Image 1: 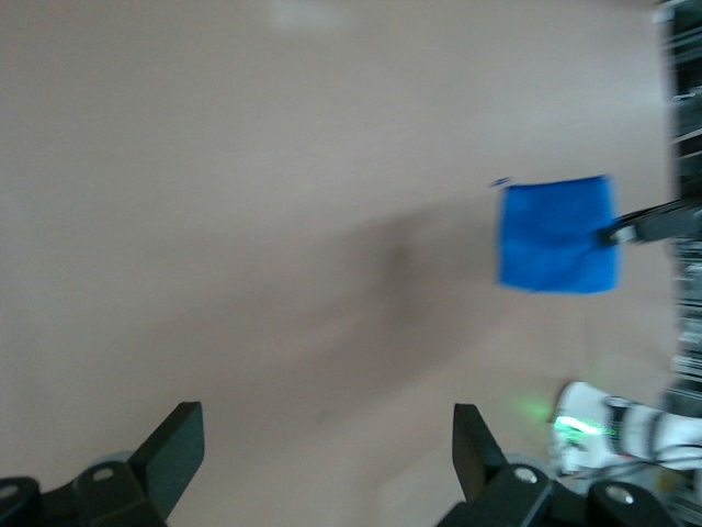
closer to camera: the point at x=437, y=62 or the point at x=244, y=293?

The point at x=244, y=293.

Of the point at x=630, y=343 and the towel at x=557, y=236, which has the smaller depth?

The towel at x=557, y=236.

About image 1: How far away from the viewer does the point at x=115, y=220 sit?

50.3 centimetres.

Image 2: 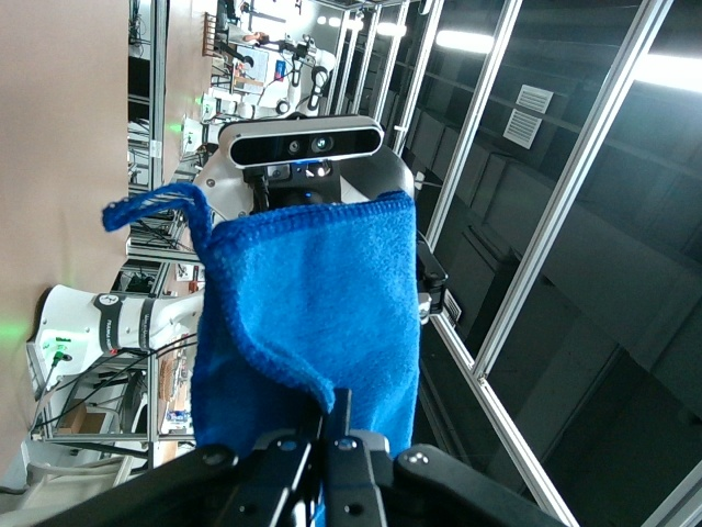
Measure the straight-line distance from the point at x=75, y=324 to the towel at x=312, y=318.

94.1 centimetres.

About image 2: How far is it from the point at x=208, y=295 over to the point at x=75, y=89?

106.2 centimetres.

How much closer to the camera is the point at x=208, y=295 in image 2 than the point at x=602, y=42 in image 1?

98.4 centimetres.

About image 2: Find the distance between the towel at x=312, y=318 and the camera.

14.7 centimetres.

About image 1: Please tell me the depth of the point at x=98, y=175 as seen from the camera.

49.1 centimetres.

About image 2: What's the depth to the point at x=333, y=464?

10.9 centimetres.

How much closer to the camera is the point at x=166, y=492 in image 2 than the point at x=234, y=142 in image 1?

48.2 centimetres.

